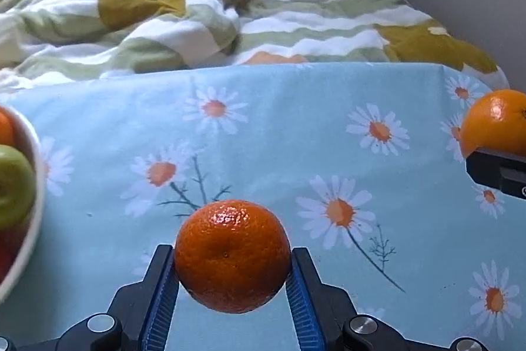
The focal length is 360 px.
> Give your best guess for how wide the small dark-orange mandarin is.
3.5 cm
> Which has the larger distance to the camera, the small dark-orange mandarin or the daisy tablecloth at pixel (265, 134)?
The daisy tablecloth
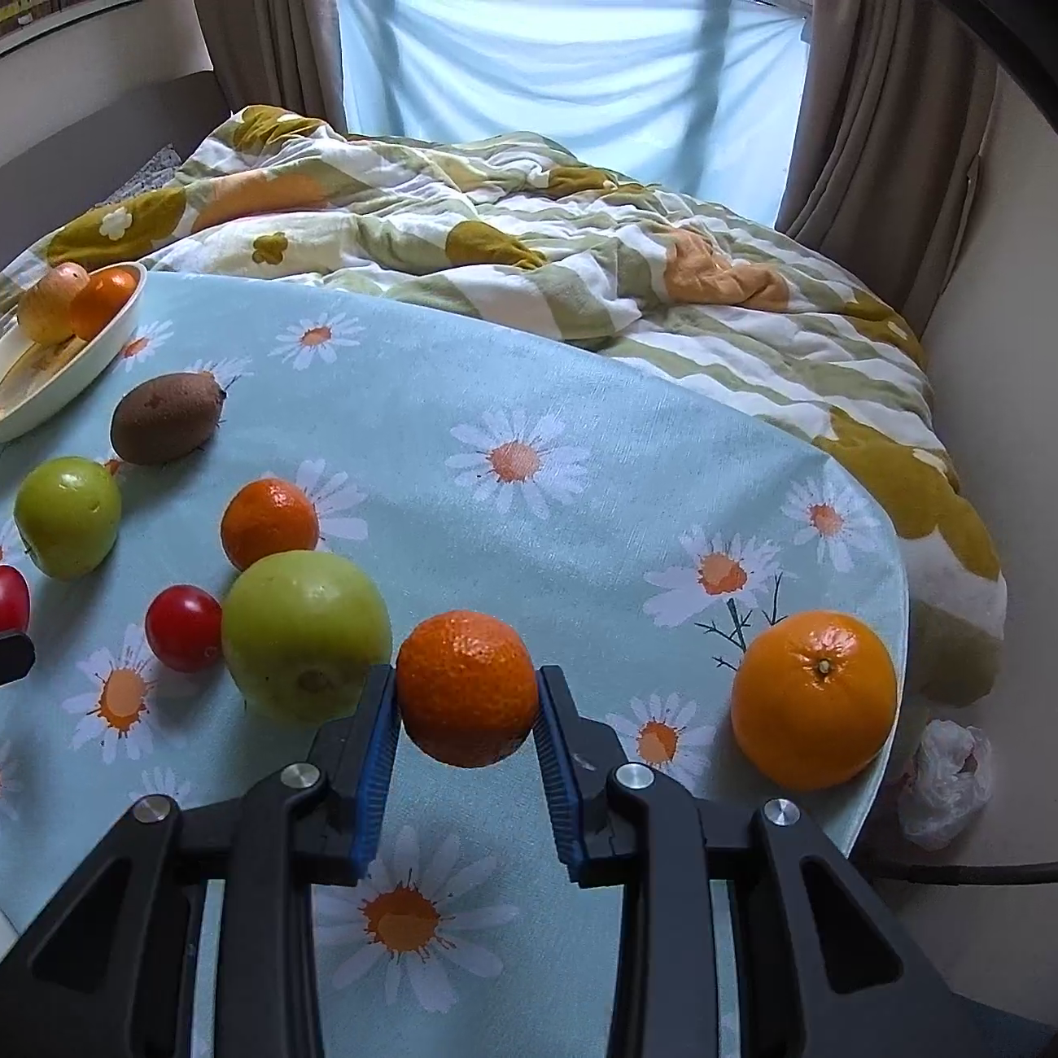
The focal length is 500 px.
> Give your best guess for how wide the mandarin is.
3.0 cm
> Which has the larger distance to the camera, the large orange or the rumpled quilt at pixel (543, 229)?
The rumpled quilt
